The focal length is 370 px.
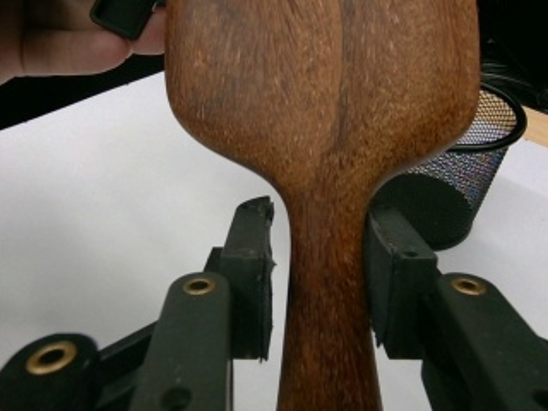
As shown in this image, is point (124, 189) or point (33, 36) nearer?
point (33, 36)

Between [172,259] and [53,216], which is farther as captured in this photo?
[53,216]

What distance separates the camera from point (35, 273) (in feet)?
0.93

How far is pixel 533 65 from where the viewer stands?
1.48 m

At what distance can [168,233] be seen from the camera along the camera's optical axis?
0.30m

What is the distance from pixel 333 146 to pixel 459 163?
17.2 cm

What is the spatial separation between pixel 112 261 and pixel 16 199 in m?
0.13

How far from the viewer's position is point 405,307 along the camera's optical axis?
72 mm

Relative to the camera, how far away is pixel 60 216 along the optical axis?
0.32 metres

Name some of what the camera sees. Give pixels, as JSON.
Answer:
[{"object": "mesh cup", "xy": [454, 177]}]

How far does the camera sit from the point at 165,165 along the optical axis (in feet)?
1.20

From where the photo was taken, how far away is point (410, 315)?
0.07m

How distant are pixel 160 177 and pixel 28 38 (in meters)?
0.20

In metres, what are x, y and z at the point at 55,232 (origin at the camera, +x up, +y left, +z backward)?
(-0.022, 0.180, -0.310)

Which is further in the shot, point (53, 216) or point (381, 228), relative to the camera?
point (53, 216)

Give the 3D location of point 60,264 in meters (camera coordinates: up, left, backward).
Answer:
(-0.045, 0.162, -0.286)

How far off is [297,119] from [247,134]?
11 millimetres

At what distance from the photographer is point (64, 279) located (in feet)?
0.91
